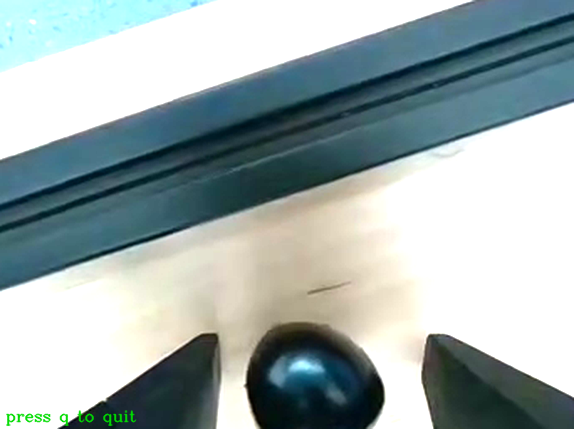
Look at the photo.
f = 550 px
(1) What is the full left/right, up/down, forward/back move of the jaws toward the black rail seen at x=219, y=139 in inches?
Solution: left by 0.7 inches, up by 1.7 inches and forward by 0.1 inches
